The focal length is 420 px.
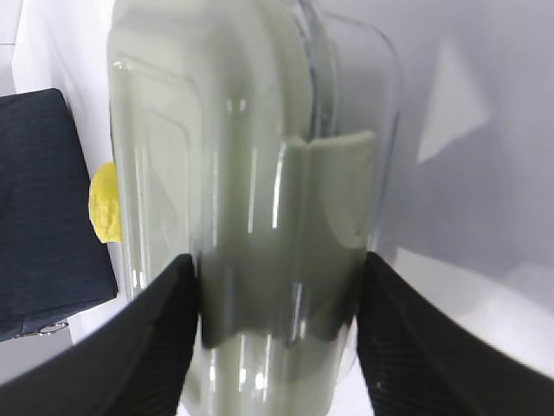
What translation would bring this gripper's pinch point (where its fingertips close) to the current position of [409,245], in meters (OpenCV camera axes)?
(0.041, -0.009, 0.008)

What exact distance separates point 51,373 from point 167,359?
2.6cm

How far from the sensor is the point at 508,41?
9.5 cm

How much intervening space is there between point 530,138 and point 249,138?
63mm

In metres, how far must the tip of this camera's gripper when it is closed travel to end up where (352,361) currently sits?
0.063

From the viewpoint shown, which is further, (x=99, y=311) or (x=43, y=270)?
(x=99, y=311)

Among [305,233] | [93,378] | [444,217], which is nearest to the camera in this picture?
[93,378]

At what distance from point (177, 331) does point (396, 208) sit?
7.3cm

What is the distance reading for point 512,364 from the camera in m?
0.069

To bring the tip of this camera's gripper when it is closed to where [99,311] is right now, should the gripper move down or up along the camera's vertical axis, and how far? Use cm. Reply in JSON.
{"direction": "down", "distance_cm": 12.6}

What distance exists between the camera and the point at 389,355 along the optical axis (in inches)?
3.49

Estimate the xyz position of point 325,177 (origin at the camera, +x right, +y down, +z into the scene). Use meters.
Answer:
(0.009, -0.003, 0.087)

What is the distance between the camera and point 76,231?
1.396 ft

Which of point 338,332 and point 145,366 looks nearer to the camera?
point 145,366

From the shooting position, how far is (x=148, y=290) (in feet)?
0.310

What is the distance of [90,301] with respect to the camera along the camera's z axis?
42.4 centimetres

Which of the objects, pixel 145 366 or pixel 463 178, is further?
pixel 463 178

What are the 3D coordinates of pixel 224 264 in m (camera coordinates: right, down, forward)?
(-0.012, 0.016, 0.096)

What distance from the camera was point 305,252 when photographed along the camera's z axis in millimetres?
92

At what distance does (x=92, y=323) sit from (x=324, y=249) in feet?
1.970

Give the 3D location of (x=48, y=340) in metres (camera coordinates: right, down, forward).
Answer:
(-0.442, 0.284, 0.824)

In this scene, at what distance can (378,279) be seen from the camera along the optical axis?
0.099m

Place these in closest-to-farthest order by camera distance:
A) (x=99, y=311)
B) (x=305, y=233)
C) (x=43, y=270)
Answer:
(x=305, y=233) < (x=43, y=270) < (x=99, y=311)

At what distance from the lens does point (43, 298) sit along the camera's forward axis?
400mm

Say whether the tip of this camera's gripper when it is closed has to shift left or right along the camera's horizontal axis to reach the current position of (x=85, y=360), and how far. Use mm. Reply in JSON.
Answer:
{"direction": "left", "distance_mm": 31}

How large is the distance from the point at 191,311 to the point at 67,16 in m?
0.393

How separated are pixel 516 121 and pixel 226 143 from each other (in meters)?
0.066
